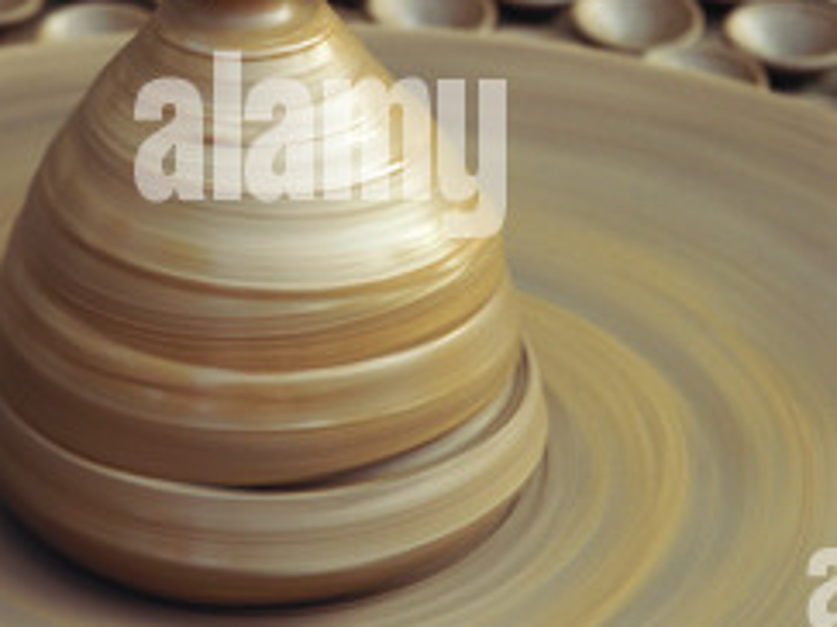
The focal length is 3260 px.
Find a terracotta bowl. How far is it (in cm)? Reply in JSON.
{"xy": [638, 15], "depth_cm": 191.3}
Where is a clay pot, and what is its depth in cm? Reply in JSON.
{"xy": [249, 318], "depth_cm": 126.0}
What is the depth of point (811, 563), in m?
1.314
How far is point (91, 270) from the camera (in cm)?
128.1
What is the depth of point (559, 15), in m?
1.942
